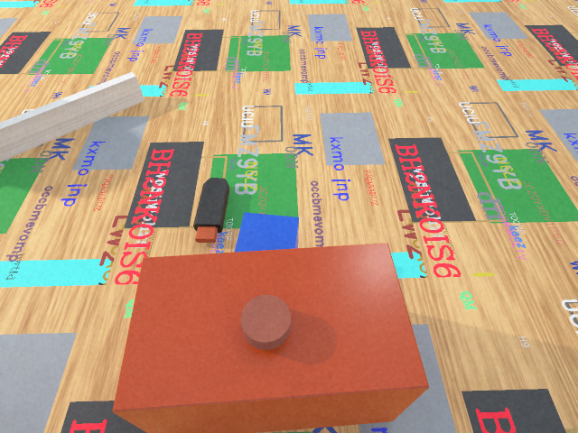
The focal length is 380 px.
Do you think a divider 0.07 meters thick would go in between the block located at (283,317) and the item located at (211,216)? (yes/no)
no
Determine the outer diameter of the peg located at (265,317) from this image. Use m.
0.02 meters
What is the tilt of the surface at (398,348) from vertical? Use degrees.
90°
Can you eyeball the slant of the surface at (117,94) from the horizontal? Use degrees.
90°
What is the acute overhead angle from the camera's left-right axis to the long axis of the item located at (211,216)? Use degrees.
88°
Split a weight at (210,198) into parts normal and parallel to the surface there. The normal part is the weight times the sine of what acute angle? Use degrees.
90°
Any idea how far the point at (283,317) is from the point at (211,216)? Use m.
0.12 meters
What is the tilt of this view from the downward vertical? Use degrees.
39°
